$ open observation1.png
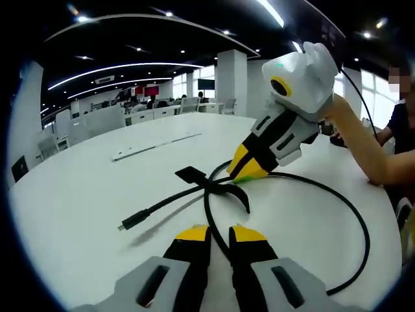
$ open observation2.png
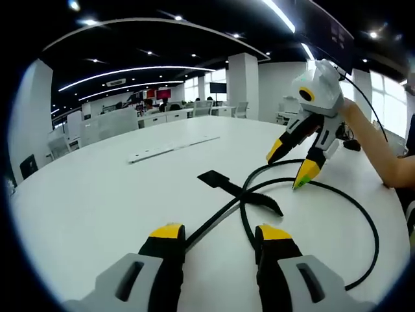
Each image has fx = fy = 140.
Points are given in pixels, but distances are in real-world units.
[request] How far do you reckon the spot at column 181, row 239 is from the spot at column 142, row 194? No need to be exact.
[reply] 133 mm
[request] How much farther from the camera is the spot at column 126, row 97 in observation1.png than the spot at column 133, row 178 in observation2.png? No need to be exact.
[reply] 3405 mm
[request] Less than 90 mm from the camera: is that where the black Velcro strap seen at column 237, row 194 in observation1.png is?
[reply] no
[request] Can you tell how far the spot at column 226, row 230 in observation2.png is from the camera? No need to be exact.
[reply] 128 mm
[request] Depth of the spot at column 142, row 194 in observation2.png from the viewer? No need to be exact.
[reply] 184 mm
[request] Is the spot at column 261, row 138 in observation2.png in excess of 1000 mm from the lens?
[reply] no
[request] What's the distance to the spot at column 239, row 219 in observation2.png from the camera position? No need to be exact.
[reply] 142 mm
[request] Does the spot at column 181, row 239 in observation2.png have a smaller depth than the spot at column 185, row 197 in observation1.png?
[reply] yes
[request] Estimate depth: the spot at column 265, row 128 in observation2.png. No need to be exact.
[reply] 605 mm
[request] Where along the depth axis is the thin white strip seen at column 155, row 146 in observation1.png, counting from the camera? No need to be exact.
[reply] 351 mm
